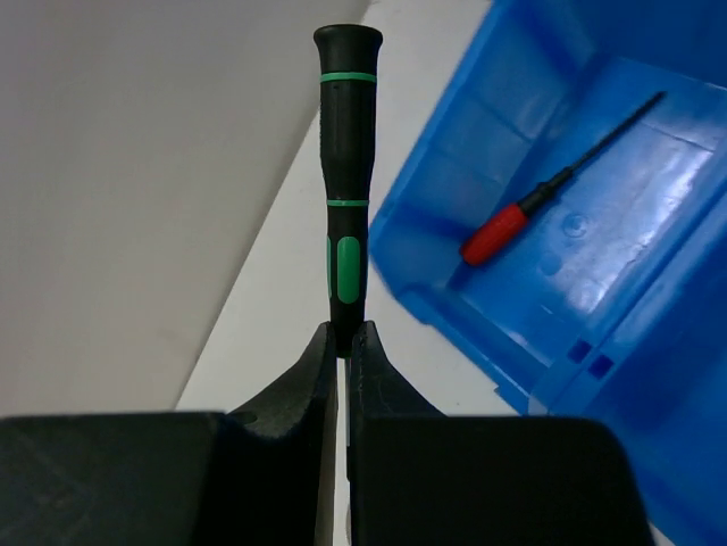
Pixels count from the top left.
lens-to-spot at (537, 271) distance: 32.8 centimeters
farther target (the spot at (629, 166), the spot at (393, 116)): the spot at (393, 116)
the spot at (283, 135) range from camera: 50.2 centimeters
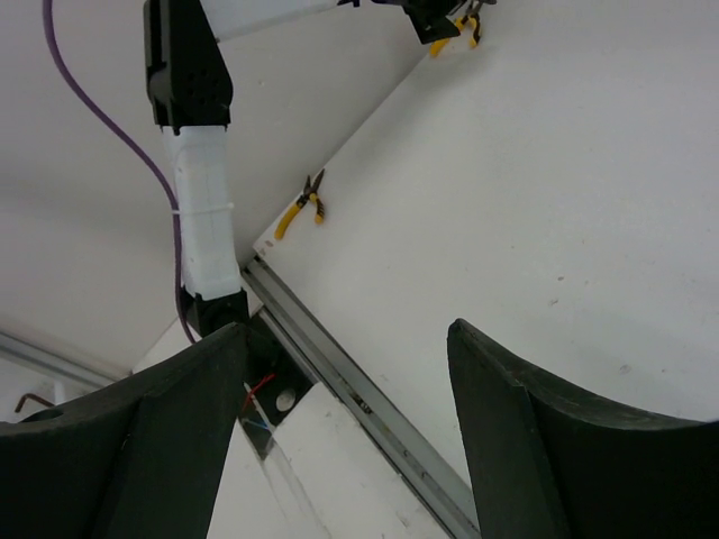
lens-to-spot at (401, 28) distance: 81.9 centimeters
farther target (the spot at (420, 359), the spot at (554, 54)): the spot at (554, 54)
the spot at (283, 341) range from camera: 62.2 centimeters
